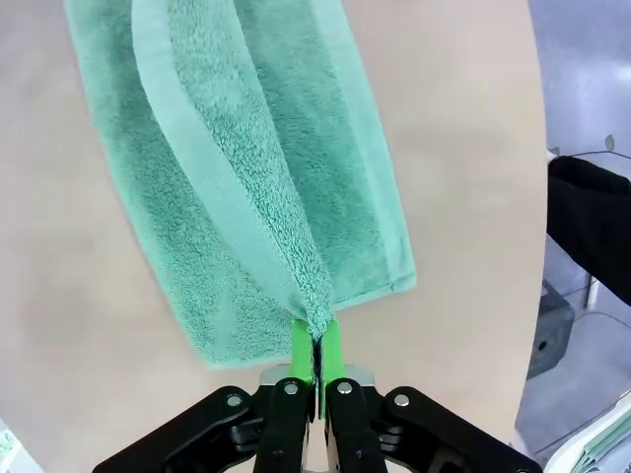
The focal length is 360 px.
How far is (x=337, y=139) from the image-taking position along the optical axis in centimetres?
21.5

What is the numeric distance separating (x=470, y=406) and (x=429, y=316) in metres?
0.138

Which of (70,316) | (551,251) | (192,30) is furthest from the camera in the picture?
(551,251)

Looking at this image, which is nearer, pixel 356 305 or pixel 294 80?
pixel 294 80

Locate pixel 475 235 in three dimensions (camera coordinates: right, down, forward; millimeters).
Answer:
(120, -6, 252)

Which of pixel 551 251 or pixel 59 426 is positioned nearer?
pixel 59 426

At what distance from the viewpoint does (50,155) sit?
0.626 feet

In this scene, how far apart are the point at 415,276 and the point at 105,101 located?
244mm

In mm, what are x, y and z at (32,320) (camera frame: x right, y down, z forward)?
(-238, 65, 225)

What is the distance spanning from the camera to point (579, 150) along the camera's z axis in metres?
1.216

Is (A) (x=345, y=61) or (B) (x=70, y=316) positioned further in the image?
(B) (x=70, y=316)

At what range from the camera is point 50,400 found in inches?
9.91

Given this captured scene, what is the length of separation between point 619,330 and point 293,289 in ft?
7.931

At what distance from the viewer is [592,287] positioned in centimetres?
137.8

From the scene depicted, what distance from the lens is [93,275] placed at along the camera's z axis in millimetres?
222

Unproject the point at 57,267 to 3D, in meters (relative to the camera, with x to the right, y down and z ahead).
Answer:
(-0.192, 0.018, 0.216)

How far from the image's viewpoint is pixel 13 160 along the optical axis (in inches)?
7.31

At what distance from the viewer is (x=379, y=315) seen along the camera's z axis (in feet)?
0.858

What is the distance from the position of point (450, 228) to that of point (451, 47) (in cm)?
12.9

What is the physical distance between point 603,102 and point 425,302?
1.681 m

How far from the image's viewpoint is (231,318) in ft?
0.779

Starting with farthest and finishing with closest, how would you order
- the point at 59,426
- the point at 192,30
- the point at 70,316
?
the point at 59,426
the point at 70,316
the point at 192,30

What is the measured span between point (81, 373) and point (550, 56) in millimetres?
1653
